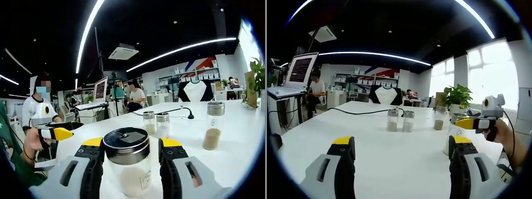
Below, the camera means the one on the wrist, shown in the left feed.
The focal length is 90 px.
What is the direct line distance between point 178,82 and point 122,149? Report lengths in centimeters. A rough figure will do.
Approximately 397cm.
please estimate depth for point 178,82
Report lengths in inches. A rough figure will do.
Somewhere near 134in.
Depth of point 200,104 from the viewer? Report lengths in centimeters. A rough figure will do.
About 62cm.
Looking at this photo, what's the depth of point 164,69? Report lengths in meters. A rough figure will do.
5.04m or so.
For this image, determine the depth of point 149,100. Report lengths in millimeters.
Estimated at 3641mm.
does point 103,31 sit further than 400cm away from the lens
no
